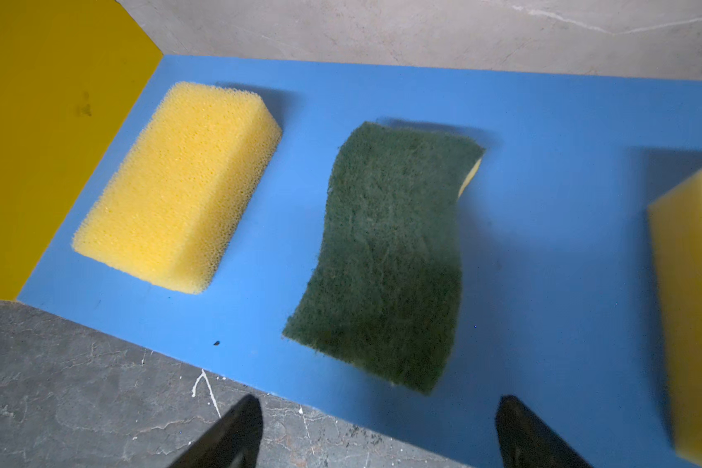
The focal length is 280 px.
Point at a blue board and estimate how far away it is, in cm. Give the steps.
Location: (592, 143)
Endpoints: (395, 437), (416, 68)
Size in the image = √((416 − 395)² + (437 − 68)²) = 370 px
Physical size ≈ 19.9 cm
Distance = focal length × physical size / size in the image = 280 × 19.9 / 370 = 15.1 cm
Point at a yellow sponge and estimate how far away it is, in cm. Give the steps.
Location: (158, 226)
Endpoints: (134, 275), (225, 89)
Size in the image = √((225 − 134)² + (275 − 89)²) = 207 px
Physical size ≈ 11.1 cm
Distance = focal length × physical size / size in the image = 280 × 11.1 / 207 = 15.0 cm
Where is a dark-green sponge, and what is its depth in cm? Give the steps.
Location: (376, 313)
Endpoints: (359, 366), (429, 132)
Size in the image = √((429 − 359)² + (366 − 132)²) = 244 px
Physical size ≈ 10.8 cm
Distance = focal length × physical size / size in the image = 280 × 10.8 / 244 = 12.4 cm
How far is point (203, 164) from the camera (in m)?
0.153
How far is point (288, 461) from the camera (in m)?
0.254
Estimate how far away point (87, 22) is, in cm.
18.8
